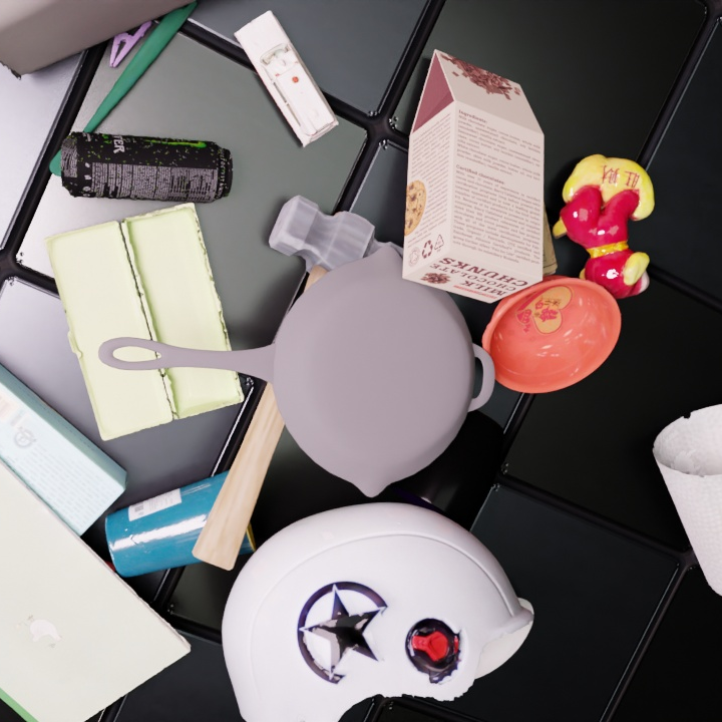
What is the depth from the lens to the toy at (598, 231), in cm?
86.5
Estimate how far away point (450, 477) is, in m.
0.825
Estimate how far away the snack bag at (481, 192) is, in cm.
80.3
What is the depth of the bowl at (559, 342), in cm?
86.1
